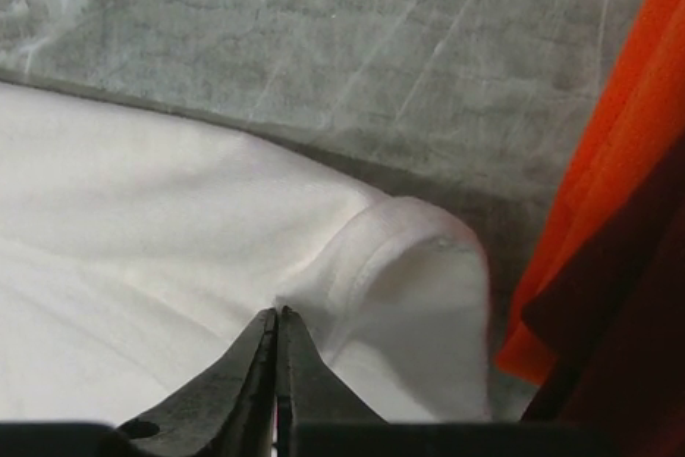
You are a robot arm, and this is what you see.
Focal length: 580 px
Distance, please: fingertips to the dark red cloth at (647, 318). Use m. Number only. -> 0.086
